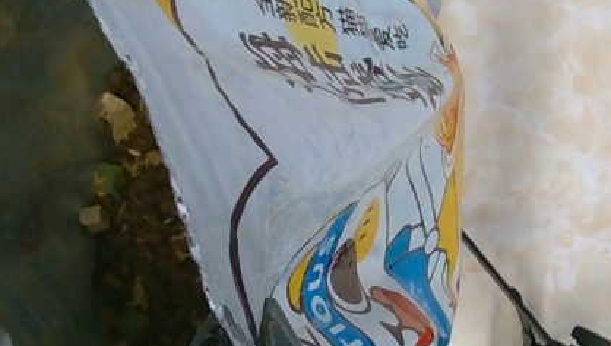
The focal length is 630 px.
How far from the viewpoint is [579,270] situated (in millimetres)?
436

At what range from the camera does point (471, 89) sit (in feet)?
1.392

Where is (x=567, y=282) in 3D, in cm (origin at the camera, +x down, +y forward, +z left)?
(7.5, 43.6, -17.8)

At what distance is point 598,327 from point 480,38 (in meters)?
0.213

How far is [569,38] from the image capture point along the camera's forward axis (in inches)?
16.96

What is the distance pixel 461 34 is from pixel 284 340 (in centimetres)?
35.1

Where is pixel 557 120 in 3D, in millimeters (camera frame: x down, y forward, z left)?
(-34, 432, -166)

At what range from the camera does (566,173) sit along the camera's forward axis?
17.05 inches

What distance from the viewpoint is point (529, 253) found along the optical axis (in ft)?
1.417

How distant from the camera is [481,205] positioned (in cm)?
42.7

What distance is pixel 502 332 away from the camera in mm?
431

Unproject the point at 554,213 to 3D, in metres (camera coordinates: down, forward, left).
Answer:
(0.028, 0.433, -0.166)

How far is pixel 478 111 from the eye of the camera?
0.425m

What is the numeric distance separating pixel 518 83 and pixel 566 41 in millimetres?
42

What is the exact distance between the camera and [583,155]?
1.425 ft
